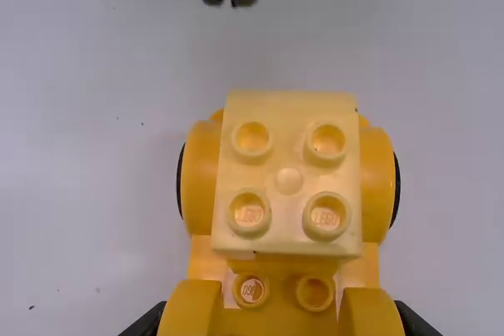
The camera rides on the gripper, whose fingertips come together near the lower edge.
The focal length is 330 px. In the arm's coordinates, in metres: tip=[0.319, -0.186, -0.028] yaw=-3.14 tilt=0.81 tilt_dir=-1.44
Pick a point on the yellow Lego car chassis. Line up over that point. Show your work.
Yellow Lego car chassis: at (281, 333)
Where the gripper would land: (279, 321)
Error right in the image ≈ 0.003 m
Error up in the image ≈ -0.002 m
Image right, in the arm's axes = (cos(yaw), sin(yaw)) = (cos(-3.14), sin(-3.14)) = (-1.000, -0.002)
Image up, in the arm's axes = (-sin(yaw), cos(yaw)) = (0.002, -1.000)
Move = error right · image right + error up · image up = 0.003 · (-1.000, -0.002) + (-0.002) · (0.002, -1.000) = (-0.003, 0.002) m
Goal = tip + move = (0.319, -0.186) + (-0.003, 0.002) = (0.316, -0.184) m
Length of the move = √((-0.003)² + 0.002²) = 0.004 m
Already lined up (within 0.02 m)? 0.004 < 0.02, so yes
